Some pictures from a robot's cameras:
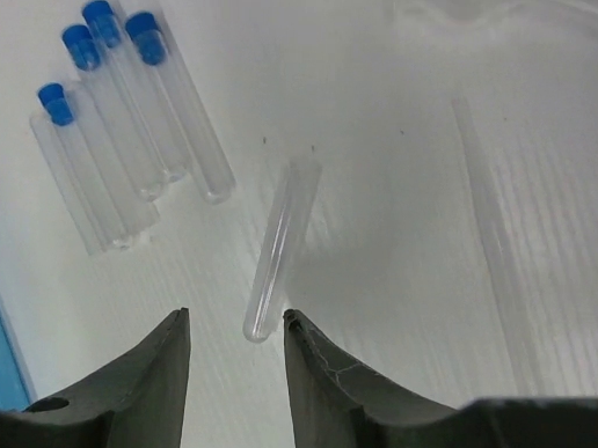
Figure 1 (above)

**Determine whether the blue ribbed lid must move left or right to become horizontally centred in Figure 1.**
Right.

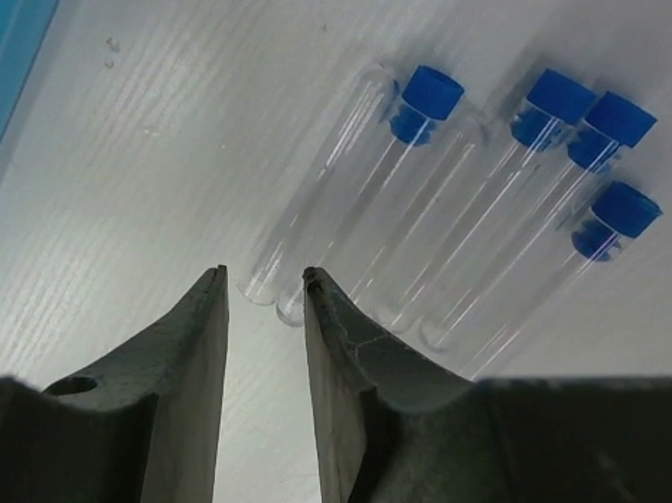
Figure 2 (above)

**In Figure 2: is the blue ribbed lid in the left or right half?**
Right.

